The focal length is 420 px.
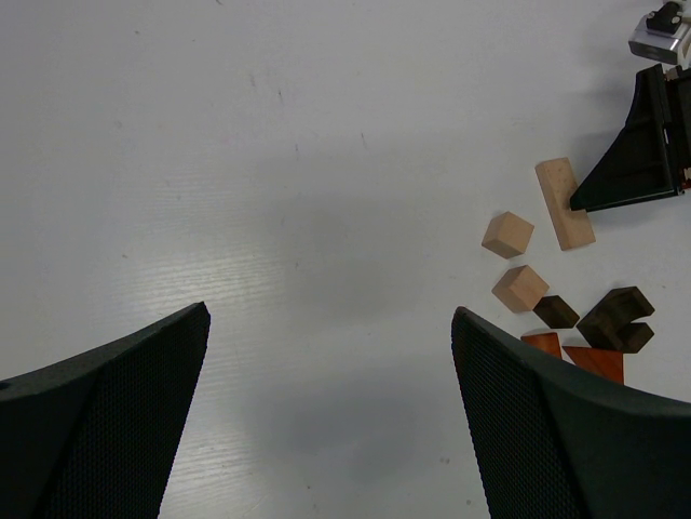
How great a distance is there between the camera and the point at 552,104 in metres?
0.44

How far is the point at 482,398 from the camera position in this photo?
0.375 ft

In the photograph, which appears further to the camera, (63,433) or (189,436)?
(189,436)

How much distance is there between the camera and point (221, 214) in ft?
1.19

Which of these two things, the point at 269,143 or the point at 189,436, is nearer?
the point at 189,436

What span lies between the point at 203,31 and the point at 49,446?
0.41m

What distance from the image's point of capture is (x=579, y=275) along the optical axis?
0.41 meters

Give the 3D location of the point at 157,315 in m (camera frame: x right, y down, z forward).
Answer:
(-0.152, 0.043, 0.342)

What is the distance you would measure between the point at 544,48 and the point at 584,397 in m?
0.49

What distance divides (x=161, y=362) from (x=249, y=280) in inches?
9.80

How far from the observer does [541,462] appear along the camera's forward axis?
0.08m

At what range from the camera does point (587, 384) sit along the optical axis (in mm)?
80

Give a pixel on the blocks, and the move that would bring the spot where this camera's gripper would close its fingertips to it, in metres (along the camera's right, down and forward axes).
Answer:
[520,288], offset (0.161, 0.005, 0.221)

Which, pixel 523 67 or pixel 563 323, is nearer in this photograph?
pixel 563 323

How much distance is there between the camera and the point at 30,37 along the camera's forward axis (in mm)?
360

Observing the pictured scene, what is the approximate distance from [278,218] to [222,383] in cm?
14.5

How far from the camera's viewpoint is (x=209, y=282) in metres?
0.35

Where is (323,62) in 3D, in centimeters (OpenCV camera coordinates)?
(-2.0, -19.2, 40.4)
